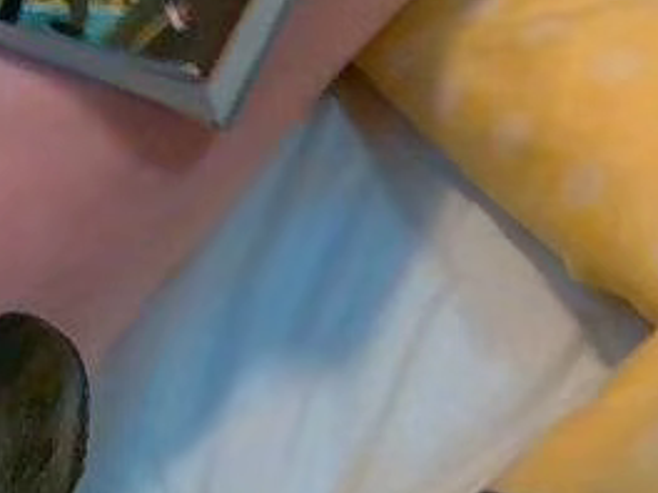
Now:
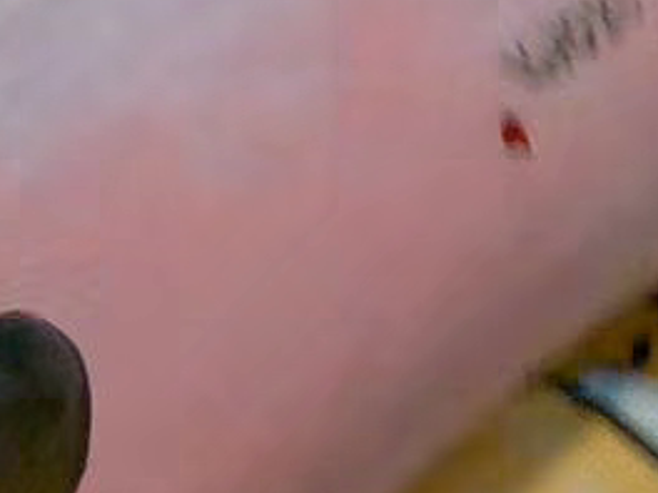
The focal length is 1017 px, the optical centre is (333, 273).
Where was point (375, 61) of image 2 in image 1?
out of view
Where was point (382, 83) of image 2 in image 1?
out of view
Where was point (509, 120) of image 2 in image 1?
out of view
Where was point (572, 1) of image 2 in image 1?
out of view
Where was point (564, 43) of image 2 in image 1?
out of view
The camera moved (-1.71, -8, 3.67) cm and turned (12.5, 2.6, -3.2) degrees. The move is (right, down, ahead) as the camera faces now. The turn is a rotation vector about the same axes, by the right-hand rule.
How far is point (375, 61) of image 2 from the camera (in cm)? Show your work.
Match in image 1: out of view, so can't triangulate
Depth ≈ 24.1 cm
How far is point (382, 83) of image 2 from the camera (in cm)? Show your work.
Match in image 1: out of view, so can't triangulate
Depth ≈ 23.6 cm
